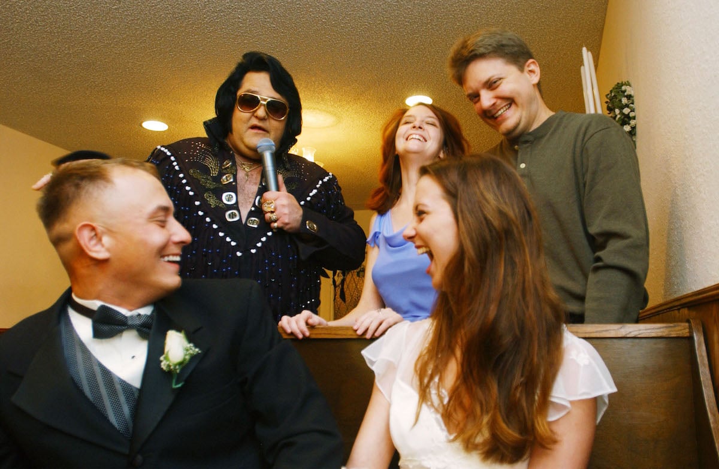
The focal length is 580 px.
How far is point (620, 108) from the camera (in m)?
2.65
